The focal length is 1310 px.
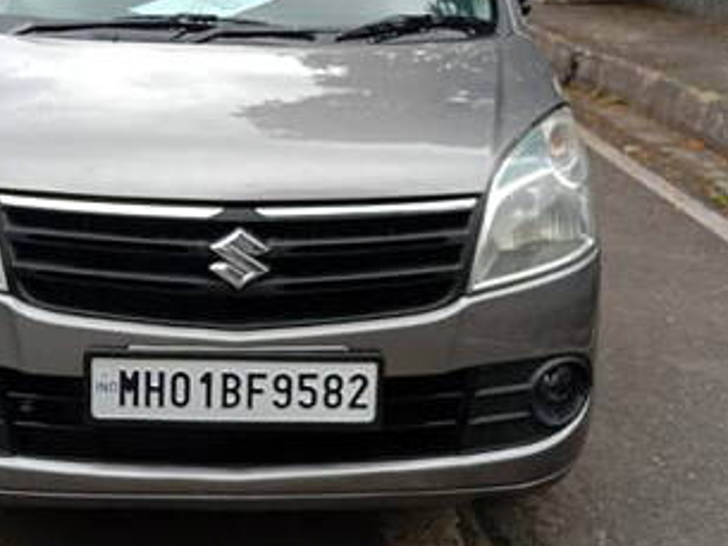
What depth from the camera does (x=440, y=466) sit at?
2863 millimetres

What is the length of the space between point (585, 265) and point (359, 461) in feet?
2.25

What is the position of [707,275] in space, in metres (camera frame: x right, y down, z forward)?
(1.49, 0.01, 5.80)

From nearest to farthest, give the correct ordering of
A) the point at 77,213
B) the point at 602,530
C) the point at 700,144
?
the point at 77,213 → the point at 602,530 → the point at 700,144

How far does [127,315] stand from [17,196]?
345 millimetres

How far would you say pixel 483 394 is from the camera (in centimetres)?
289

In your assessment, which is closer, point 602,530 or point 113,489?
point 113,489

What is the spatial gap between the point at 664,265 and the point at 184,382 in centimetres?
363

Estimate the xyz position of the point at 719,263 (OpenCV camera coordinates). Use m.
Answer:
(1.59, -0.05, 6.00)

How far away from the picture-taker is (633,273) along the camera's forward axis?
18.9ft

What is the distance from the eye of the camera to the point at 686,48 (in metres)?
12.2

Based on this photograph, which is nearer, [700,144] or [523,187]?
[523,187]

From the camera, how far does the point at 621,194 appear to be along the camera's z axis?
7.39 meters

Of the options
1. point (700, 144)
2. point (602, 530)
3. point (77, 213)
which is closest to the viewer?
point (77, 213)

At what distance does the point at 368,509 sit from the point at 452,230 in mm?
627

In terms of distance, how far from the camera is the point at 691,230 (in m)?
6.61

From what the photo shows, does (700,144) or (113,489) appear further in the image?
(700,144)

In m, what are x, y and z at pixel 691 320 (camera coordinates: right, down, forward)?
(1.25, 0.18, 5.15)

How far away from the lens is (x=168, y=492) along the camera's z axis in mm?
2768

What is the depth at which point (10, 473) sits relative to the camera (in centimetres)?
279

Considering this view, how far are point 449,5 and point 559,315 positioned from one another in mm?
1197

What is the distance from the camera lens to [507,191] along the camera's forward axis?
2913mm

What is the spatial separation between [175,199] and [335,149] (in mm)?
382
